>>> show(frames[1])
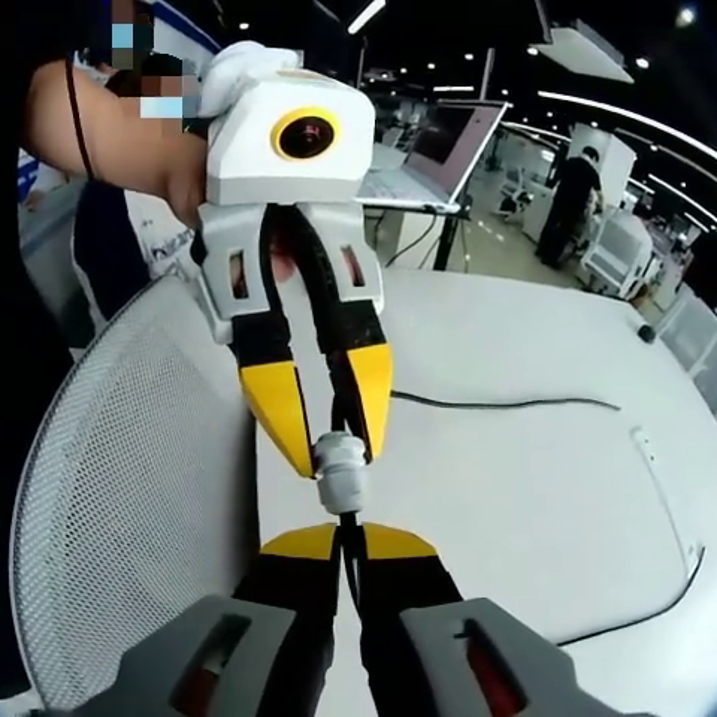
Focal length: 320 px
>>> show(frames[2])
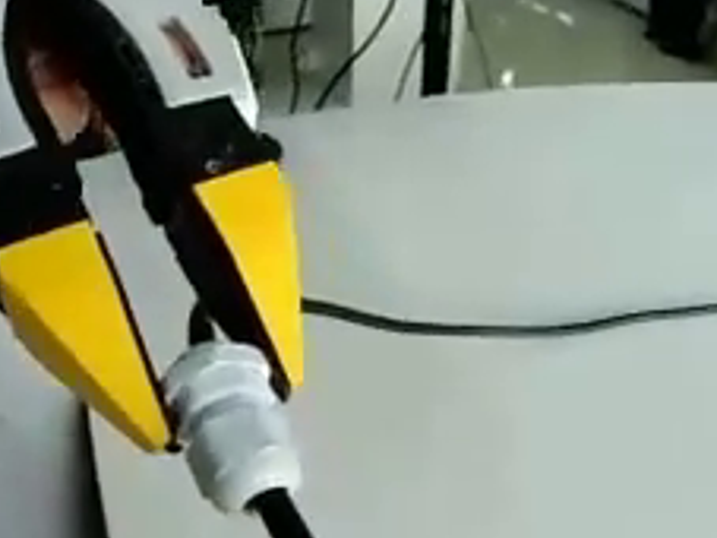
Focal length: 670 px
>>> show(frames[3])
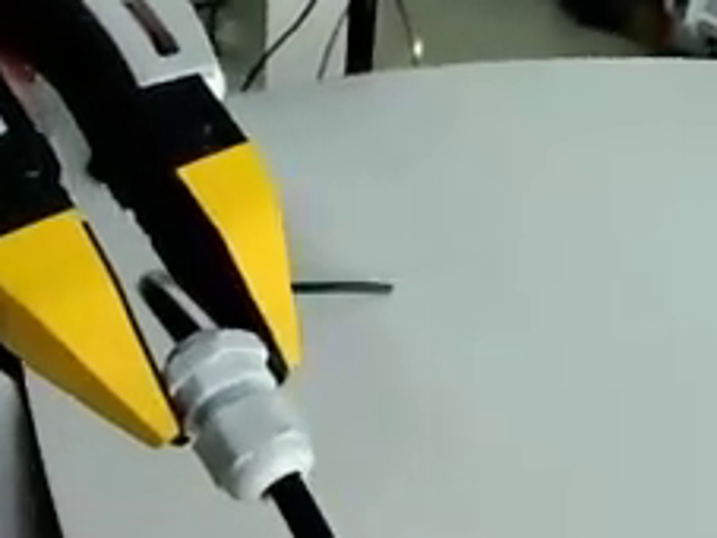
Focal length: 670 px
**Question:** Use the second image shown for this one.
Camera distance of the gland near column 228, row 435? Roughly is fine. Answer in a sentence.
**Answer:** The scene depth at the gland near column 228, row 435 is 12 centimetres.

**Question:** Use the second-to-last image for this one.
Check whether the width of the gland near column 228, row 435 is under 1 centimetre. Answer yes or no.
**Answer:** No.

